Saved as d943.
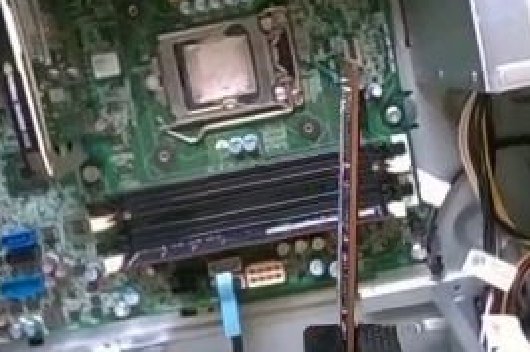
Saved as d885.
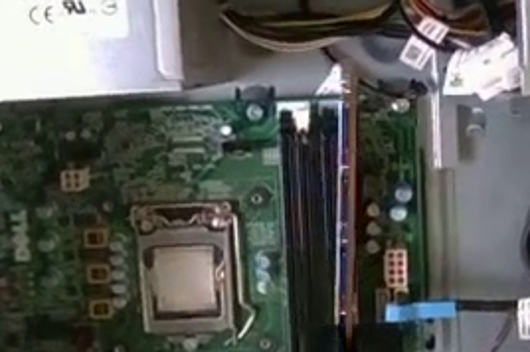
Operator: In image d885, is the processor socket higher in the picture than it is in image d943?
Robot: No
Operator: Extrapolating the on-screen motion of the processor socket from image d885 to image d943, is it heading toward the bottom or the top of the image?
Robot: The top
